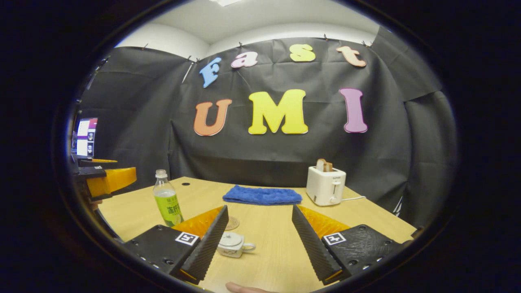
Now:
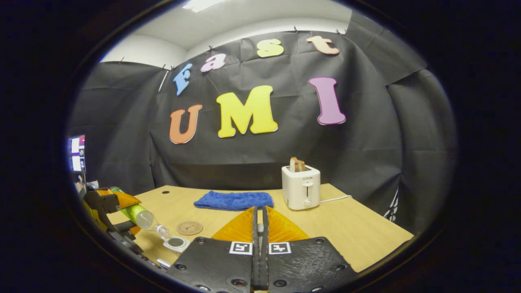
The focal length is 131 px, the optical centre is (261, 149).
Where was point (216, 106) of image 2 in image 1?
[247, 103]
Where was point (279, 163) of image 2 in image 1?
[306, 163]
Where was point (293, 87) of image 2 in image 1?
[324, 94]
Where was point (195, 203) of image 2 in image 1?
[224, 197]
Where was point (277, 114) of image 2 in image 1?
[308, 117]
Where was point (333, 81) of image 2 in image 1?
[360, 93]
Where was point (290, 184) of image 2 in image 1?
[320, 182]
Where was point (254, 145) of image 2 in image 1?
[283, 144]
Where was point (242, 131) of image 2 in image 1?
[274, 130]
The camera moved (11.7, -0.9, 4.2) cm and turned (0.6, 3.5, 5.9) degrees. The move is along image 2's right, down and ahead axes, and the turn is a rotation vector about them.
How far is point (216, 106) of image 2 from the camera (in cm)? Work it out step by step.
In image 1: (247, 103)
Lens distortion: too large to triangulate
Depth by eye: about 76.9 cm
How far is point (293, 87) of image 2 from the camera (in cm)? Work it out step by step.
In image 1: (324, 94)
Lens distortion: too large to triangulate
Depth by eye: about 64.5 cm
